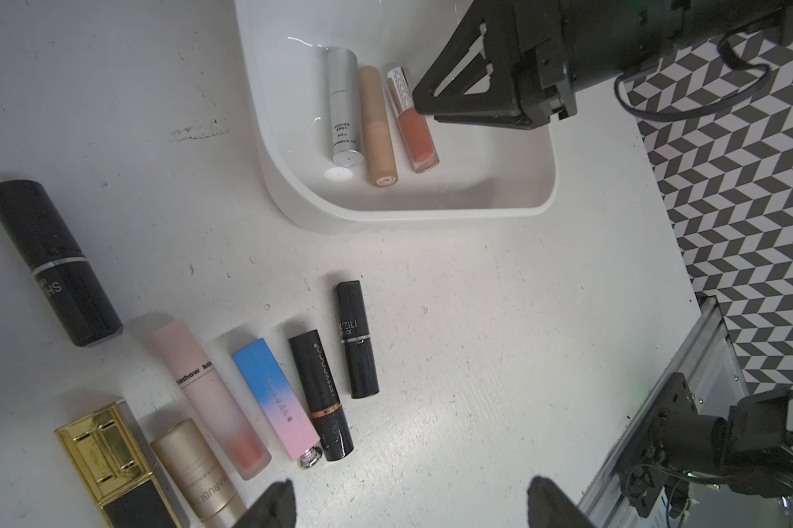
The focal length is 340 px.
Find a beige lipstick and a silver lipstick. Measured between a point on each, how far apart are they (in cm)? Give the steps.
Beige lipstick: pixel (377, 128), depth ≈ 26.4 cm
Silver lipstick: pixel (343, 113), depth ≈ 25.8 cm
Gap across the image ≈ 2.7 cm
Depth gap = 26.4 − 25.8 = 0.6 cm
Straight-line distance = √(gap across the image² + depth gap²) = √(2.7² + 0.6²) = 2.8 cm
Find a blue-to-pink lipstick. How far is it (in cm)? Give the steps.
Pixel: (274, 397)
Opposite edges: (246, 345), (307, 453)
Apparent size = √((307 − 246)² + (453 − 345)²) = 124 px
Real size ≈ 7.2 cm
Distance from the camera = focal length × real size ÷ apparent size = 340 × 7.2 ÷ 124 = 19.7 cm
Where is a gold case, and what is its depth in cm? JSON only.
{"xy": [112, 458], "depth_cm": 16.1}
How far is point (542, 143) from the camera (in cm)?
30.7
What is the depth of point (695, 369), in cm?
53.0
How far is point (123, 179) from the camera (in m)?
0.195
